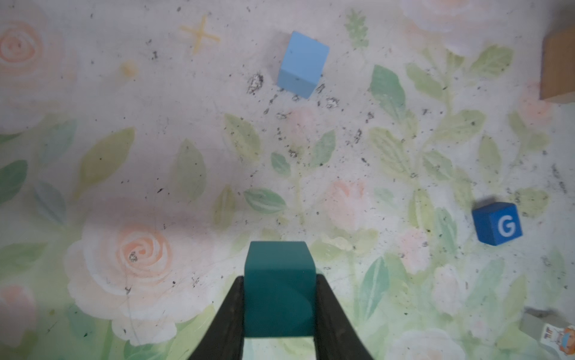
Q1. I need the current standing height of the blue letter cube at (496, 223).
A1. About 0.015 m.

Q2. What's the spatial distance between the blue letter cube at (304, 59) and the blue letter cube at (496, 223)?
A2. About 0.217 m.

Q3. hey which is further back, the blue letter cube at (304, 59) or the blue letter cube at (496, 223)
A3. The blue letter cube at (496, 223).

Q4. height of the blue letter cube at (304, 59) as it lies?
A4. About 0.030 m.

